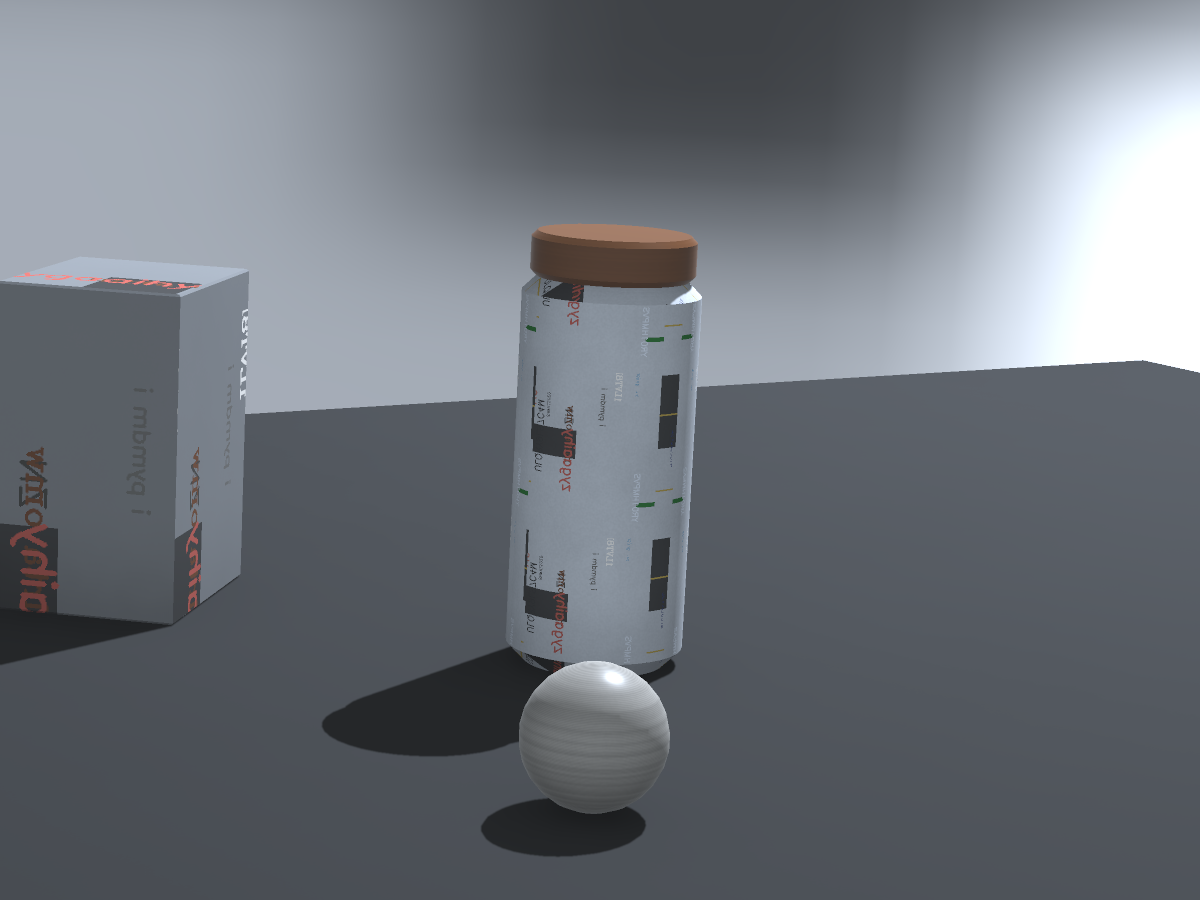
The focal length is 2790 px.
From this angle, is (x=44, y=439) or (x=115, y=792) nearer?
(x=115, y=792)

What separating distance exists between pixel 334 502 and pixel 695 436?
25.7cm

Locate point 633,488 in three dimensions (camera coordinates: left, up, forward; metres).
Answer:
(-0.011, -0.013, 0.916)

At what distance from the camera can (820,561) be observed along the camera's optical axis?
1.12m

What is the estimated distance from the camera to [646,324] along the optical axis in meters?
0.91

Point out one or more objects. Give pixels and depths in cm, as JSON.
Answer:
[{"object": "ball", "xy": [594, 737], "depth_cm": 76.8}]

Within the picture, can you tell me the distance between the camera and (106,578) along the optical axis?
972 mm

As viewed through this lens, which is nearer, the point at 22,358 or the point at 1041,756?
the point at 1041,756

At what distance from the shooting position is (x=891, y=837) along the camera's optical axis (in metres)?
0.78

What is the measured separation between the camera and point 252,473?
48.76 inches

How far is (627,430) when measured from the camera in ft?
2.99

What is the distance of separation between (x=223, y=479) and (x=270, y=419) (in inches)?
14.05

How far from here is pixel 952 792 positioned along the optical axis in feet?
2.71

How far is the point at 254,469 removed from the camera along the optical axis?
124.8 cm

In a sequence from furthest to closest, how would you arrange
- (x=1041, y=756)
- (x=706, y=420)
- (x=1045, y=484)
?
(x=706, y=420)
(x=1045, y=484)
(x=1041, y=756)

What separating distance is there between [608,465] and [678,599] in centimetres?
5.8

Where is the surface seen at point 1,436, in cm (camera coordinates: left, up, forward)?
(20.8, 0.5, 96.9)

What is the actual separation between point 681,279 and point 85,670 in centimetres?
23.3
